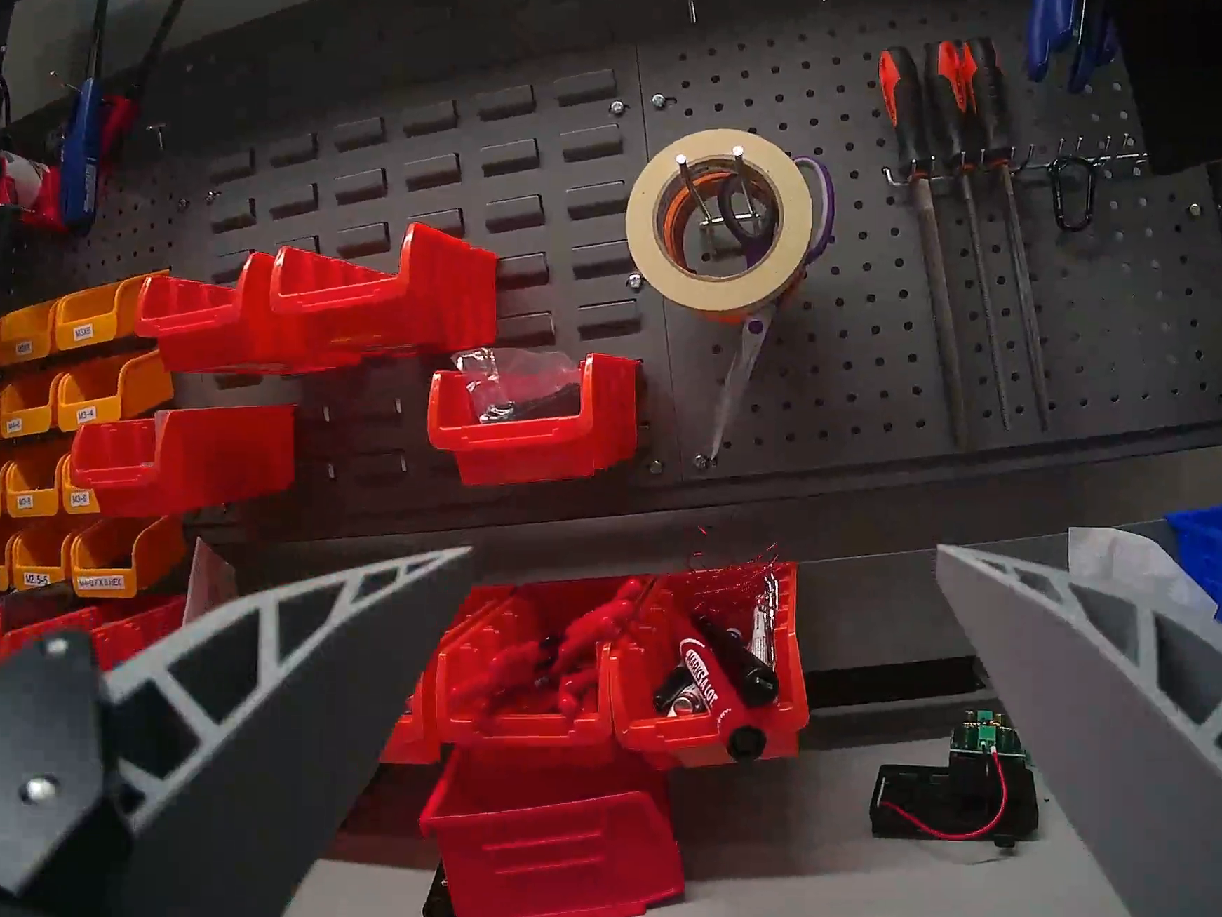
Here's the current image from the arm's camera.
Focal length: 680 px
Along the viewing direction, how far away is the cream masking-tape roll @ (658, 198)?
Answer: 42.4 cm
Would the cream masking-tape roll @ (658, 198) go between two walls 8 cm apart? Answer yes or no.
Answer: no
